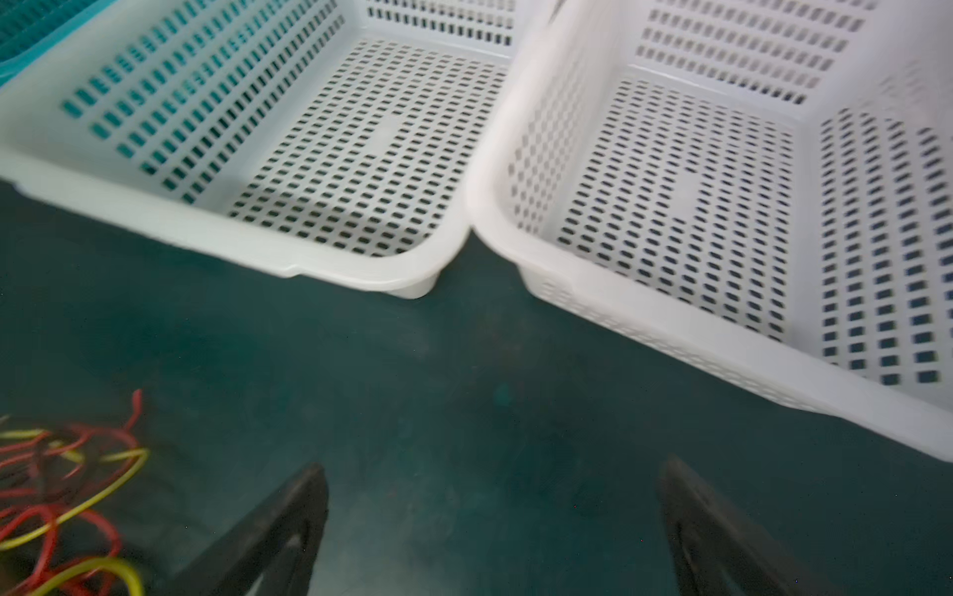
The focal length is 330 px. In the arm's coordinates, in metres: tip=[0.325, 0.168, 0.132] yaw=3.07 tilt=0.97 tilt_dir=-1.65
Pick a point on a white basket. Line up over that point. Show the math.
White basket: pixel (713, 156)
Spot straight below the gripper: (487, 481)
Offset right in the image: about 0.202 m
Offset up in the image: about 0.240 m
Image right, in the arm's axes = (cos(yaw), sin(yaw)) = (cos(3.07), sin(3.07)) = (-0.997, 0.072)
Image up, in the arm's axes = (-sin(yaw), cos(yaw)) = (-0.072, -0.997)
Move = offset right * image right + offset up * image up = 0.202 * (-0.997, 0.072) + 0.240 * (-0.072, -0.997) = (-0.219, -0.225) m
Target = tip + move = (0.325, 0.168) + (-0.219, -0.225) = (0.106, -0.057) m
Distance to move = sqrt((-0.219)^2 + (-0.225)^2) = 0.314 m
Lined up to begin with (within 0.02 m)? 0.314 >= 0.02, so no
